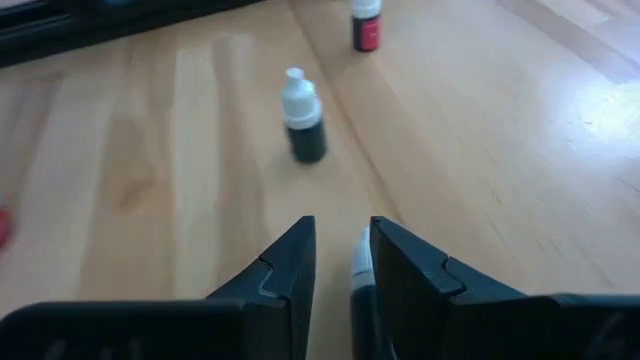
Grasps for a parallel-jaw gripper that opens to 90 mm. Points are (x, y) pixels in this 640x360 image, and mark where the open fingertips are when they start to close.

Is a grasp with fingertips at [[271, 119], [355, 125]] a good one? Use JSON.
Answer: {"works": true}

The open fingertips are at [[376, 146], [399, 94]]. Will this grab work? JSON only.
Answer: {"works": false, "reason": "misses"}

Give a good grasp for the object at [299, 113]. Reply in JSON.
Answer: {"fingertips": [[272, 130], [345, 136]]}

